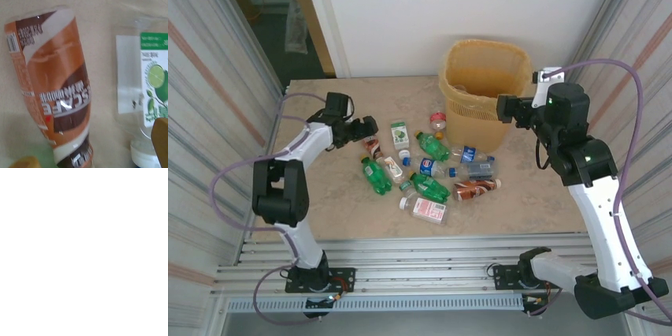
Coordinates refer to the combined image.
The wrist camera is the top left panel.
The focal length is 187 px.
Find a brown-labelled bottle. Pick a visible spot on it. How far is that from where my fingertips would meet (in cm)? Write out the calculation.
Where the fingertips would meet: pixel (58, 127), depth ≈ 9.4 cm
Brown-labelled bottle: pixel (55, 99), depth ≈ 13.3 cm
Ahead = object depth - fingertip depth = 13.3 - 9.4 = 3.9 cm
Right of the fingertips ≈ -0.2 cm
Down from the fingertips ≈ -0.6 cm
Straight-line distance = √(ahead² + right² + down²) = √(3.9² + (-0.2)² + (-0.6)²) = 4.0 cm
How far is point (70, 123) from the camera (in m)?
0.142
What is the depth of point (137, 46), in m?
0.184
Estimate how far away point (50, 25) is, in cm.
12.4
